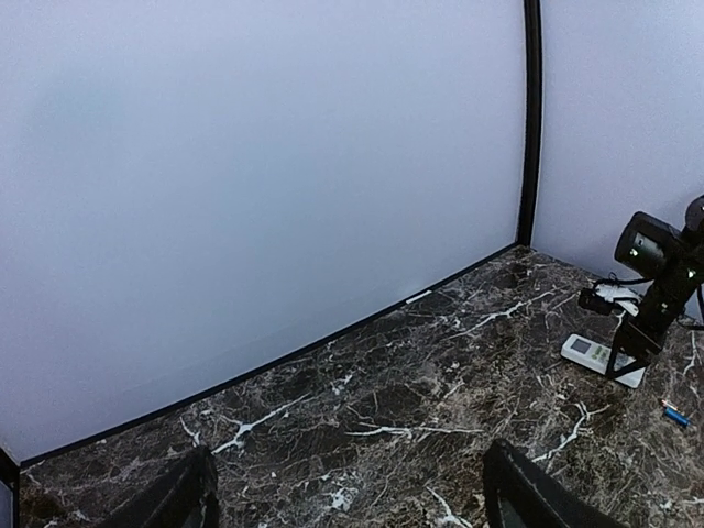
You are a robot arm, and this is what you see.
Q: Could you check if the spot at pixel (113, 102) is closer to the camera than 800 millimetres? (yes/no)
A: Yes
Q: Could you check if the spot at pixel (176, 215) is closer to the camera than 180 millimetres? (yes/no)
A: No
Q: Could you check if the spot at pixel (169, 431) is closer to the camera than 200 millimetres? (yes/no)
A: No
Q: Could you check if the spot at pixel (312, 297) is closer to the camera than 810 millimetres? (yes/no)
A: Yes
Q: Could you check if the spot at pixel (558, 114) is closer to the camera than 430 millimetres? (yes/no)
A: No
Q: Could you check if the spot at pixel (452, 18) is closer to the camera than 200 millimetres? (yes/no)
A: No
